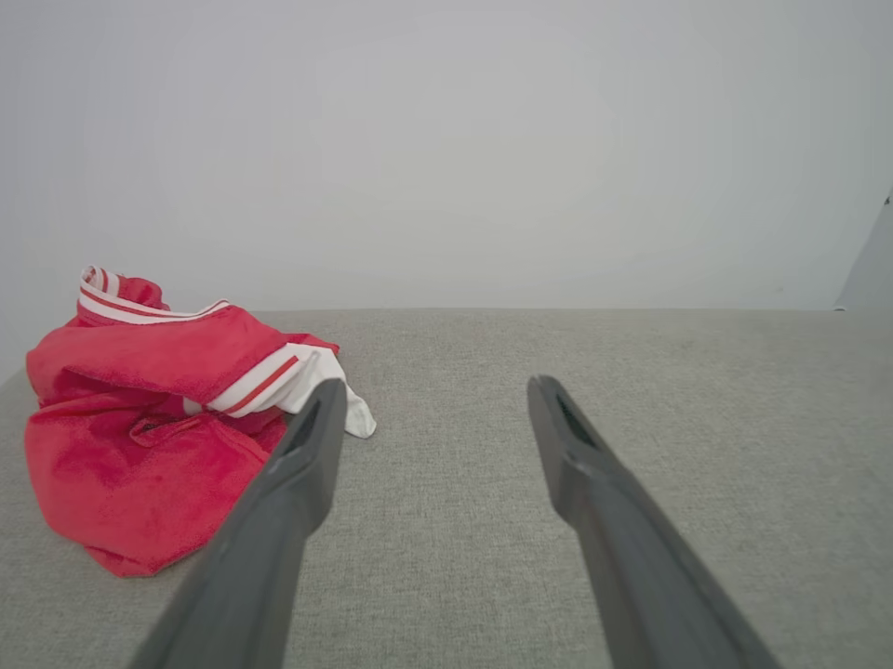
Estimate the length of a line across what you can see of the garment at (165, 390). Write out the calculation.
Actual span ≈ 14.6 cm
Endpoints: (59, 533), (229, 305)
Span in pixels = √((229 − 59)² + (533 − 305)²) = 284 px
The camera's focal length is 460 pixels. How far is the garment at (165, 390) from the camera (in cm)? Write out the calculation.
Distance from the camera = focal length × actual span ÷ span in pixels = 460 × 14.6 ÷ 284 = 23.6 cm
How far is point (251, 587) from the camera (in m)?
0.060
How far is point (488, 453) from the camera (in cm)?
28.0
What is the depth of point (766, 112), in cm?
54.8
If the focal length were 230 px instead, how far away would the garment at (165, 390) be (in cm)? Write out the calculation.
Distance from the camera = focal length × actual span ÷ span in pixels = 230 × 14.6 ÷ 284 = 11.8 cm
